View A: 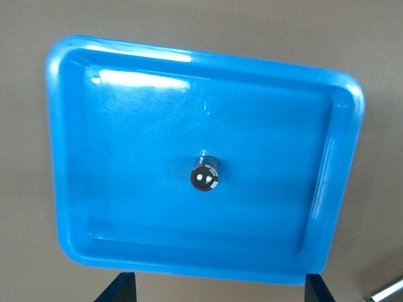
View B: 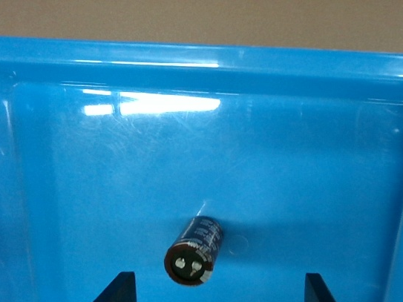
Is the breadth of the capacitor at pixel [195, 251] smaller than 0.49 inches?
no
